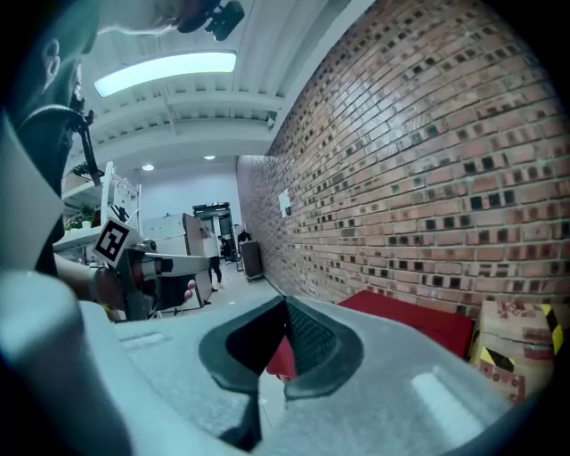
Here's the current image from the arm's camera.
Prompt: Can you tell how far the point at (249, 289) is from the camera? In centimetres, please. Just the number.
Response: 277.8

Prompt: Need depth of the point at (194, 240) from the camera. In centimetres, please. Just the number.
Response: 236.1

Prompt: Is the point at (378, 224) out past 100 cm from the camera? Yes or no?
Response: No.

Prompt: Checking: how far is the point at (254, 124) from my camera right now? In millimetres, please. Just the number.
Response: 1658

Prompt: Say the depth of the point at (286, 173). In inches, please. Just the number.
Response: 59.0

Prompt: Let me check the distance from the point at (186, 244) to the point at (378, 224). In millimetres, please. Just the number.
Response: 2605

